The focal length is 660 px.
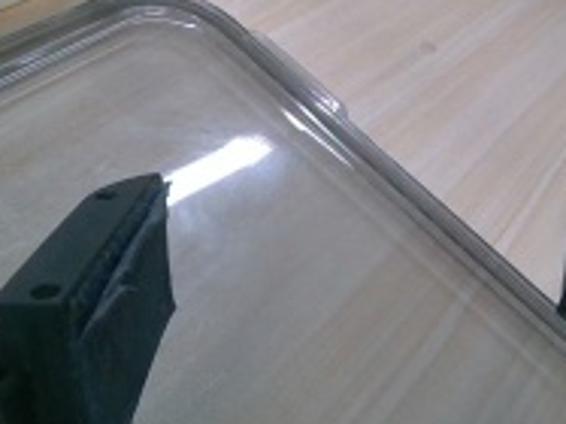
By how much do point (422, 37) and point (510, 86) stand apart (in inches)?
1.51

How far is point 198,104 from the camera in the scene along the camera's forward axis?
0.198m

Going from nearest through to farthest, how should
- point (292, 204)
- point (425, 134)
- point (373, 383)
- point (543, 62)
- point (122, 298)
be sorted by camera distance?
point (122, 298) → point (373, 383) → point (292, 204) → point (425, 134) → point (543, 62)

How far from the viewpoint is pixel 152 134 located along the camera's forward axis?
18.8 centimetres

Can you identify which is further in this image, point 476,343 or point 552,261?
point 552,261

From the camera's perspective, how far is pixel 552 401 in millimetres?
179

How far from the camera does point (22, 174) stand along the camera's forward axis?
0.171 m

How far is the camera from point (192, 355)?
16.0 cm

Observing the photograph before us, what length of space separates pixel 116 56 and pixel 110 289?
0.136 meters

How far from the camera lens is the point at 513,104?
0.241 m

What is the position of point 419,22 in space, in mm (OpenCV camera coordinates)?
(53, -74, 250)

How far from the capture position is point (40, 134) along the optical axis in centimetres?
17.8

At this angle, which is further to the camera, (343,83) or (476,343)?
(343,83)

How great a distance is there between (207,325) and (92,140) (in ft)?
0.200

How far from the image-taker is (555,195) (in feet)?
0.730

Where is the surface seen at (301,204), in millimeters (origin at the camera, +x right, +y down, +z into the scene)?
(5, -2, 191)

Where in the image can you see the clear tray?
(270,98)

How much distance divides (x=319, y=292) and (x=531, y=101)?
4.94 inches
